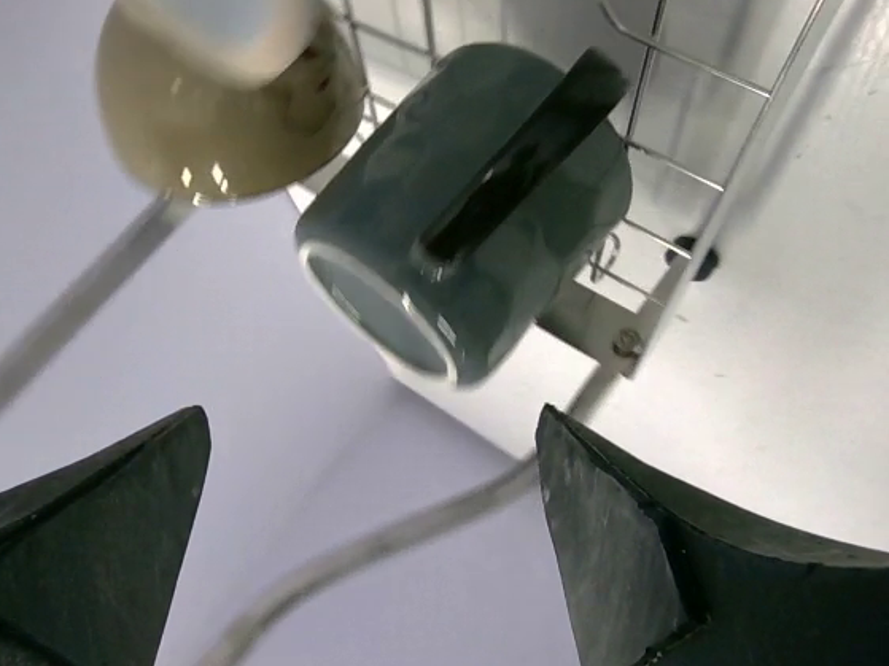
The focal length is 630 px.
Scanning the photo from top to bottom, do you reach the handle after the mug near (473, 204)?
no
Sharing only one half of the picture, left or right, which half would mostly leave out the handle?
left
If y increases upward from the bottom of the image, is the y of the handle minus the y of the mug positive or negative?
positive
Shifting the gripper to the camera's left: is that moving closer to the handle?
no
